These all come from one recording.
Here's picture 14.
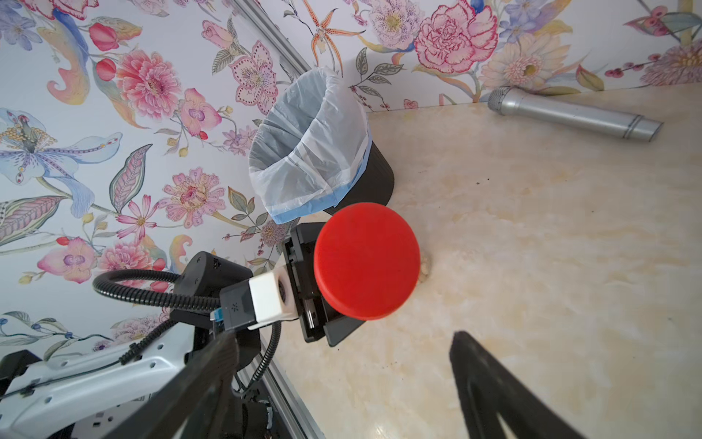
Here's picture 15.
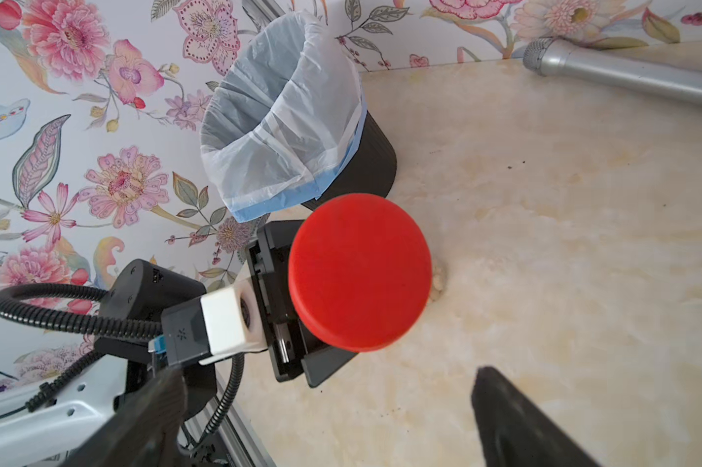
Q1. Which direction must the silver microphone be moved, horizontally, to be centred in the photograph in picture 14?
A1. left

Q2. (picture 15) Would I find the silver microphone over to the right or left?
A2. right

